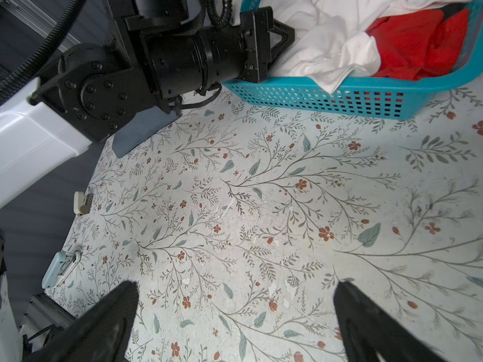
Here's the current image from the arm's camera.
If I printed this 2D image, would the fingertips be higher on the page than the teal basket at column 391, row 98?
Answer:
No.
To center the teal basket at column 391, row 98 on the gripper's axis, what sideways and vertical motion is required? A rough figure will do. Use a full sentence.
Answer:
Aligning the claw with the teal basket at column 391, row 98 in gripper coordinates takes 18 cm to the right and 6 cm up.
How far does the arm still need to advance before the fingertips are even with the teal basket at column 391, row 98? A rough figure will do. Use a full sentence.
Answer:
To be level with the teal basket at column 391, row 98, the gripper must still advance 18 cm.
